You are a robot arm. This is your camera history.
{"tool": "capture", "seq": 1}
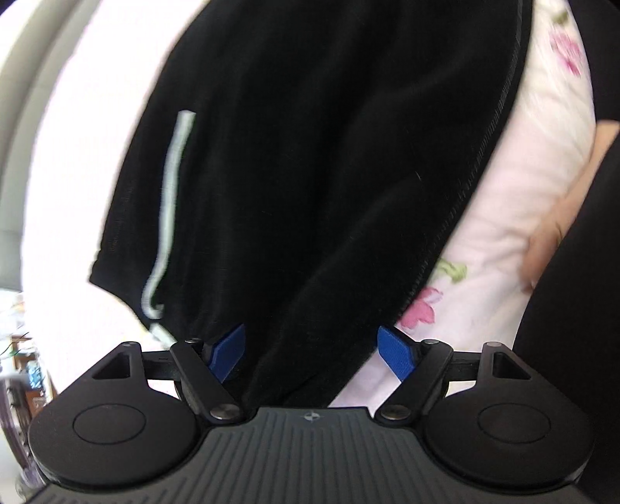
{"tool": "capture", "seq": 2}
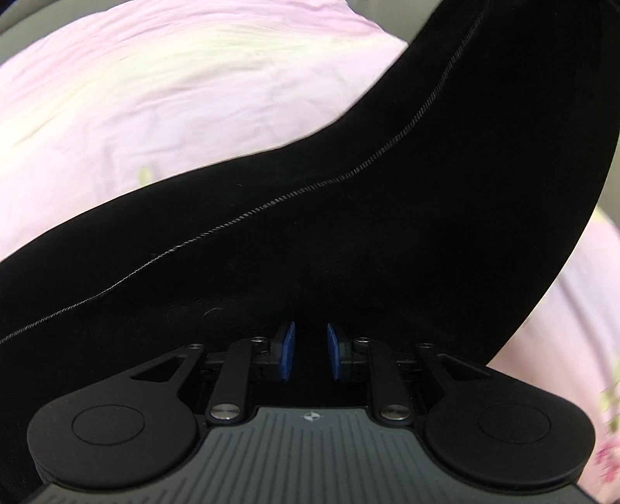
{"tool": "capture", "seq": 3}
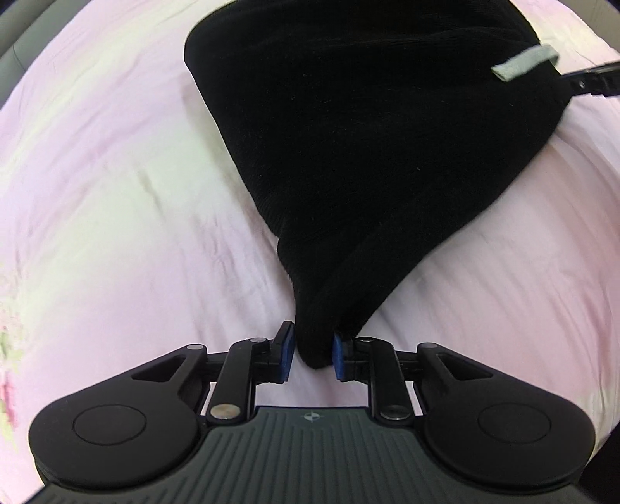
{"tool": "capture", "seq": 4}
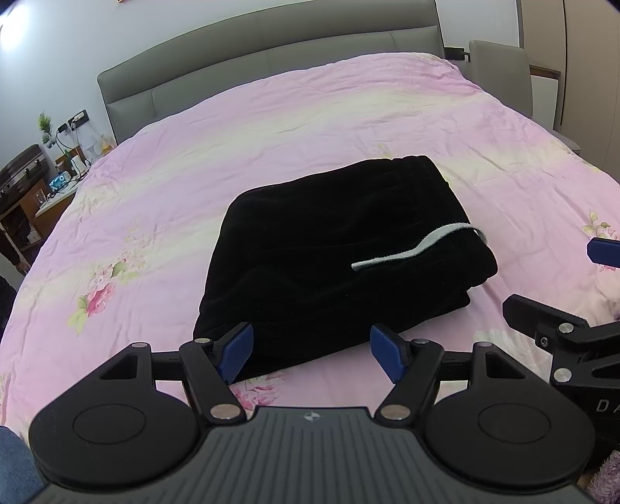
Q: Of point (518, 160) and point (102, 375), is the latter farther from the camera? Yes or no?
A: no
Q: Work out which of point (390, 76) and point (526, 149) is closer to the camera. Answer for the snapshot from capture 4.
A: It's point (526, 149).
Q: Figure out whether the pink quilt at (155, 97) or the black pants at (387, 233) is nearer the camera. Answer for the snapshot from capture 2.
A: Going with the black pants.
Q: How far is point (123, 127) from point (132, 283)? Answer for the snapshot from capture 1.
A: My estimate is 0.238 m.
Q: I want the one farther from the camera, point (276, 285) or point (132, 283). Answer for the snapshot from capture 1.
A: Point (132, 283) is more distant.
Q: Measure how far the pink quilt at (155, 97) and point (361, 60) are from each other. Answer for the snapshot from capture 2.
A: approx 0.322 m
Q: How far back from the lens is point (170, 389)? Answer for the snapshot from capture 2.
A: Roughly 0.066 m from the viewpoint.
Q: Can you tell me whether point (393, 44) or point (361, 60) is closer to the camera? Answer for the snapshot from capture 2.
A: point (361, 60)
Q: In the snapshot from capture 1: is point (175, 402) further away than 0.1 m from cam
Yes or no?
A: no
